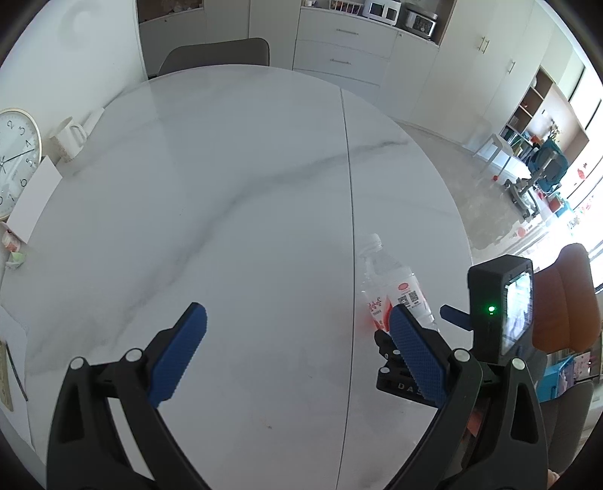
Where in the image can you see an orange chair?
(565, 298)

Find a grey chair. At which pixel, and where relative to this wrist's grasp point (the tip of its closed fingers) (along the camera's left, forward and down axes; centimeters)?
(219, 55), offset (30.5, 48.6, -76.0)

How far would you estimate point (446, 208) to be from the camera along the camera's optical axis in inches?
15.12

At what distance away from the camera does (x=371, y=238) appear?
0.28m

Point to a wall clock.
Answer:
(15, 162)

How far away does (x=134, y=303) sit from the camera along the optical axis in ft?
0.79

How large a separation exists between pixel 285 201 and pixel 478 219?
6.359 ft

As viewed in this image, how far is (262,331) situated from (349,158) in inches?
13.24

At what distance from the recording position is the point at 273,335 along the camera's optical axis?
0.25m

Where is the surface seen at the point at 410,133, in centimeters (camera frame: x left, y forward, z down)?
(-109.6, 189.7, -111.3)

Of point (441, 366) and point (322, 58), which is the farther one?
point (322, 58)

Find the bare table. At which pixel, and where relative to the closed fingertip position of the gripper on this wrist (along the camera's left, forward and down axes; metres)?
(226, 189), offset (0.113, 0.210, -0.124)

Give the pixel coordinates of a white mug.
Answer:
[68,138]

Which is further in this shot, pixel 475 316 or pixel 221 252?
pixel 221 252

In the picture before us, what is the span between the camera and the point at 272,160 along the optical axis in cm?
38.1

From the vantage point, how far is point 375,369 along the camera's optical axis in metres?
0.24

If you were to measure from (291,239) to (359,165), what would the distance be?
8.14 inches

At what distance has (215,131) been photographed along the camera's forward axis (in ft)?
1.34

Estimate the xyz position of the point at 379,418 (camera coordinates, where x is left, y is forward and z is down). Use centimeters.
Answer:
(-9.6, 20.9, 20.7)

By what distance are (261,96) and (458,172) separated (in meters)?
2.09

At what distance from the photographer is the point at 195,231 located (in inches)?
11.80

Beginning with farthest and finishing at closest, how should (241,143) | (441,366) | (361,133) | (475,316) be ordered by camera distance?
(361,133) → (241,143) → (475,316) → (441,366)

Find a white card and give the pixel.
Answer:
[34,196]
